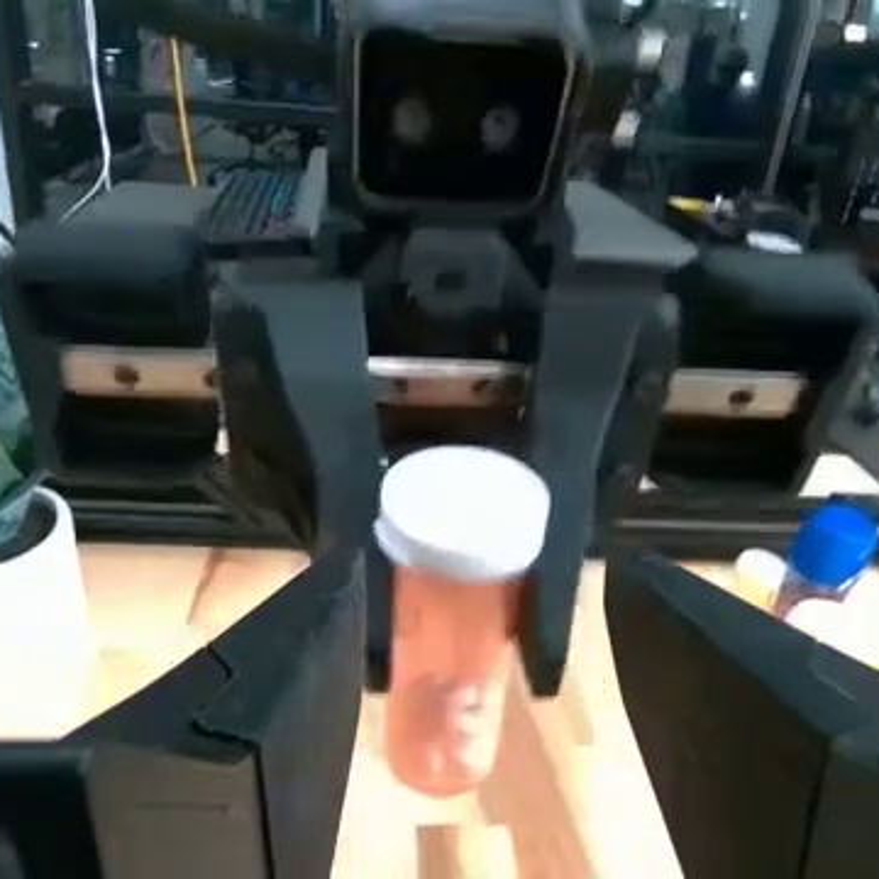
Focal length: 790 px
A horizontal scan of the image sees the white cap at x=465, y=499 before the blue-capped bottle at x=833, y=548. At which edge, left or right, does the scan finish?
right
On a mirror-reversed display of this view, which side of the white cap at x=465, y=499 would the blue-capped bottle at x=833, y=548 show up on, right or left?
left
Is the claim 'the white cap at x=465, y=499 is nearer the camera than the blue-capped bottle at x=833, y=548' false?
no
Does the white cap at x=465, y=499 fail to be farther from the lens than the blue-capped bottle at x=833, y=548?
yes
